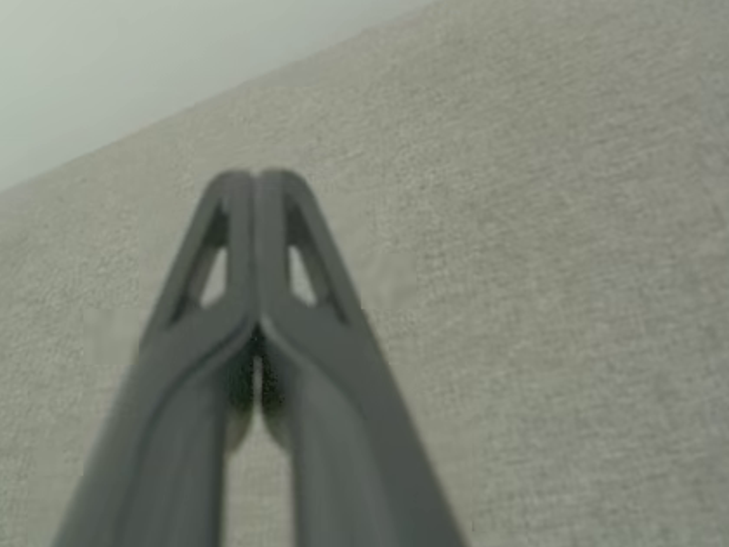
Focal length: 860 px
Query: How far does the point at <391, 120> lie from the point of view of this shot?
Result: 0.397 meters.
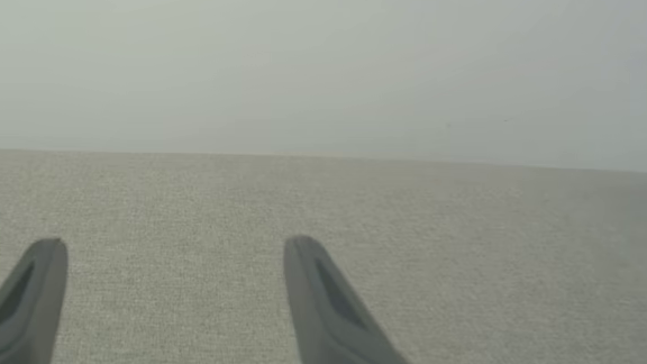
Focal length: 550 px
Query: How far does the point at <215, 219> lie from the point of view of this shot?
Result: 0.370 meters.
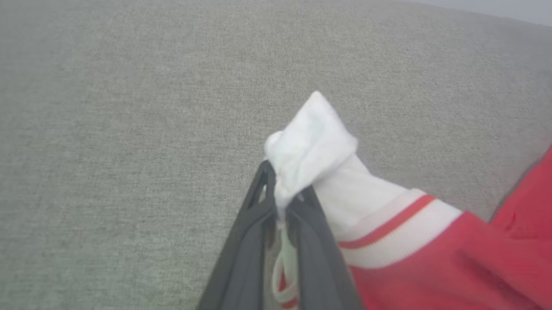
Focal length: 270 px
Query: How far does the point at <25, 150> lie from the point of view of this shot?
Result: 0.171 meters.
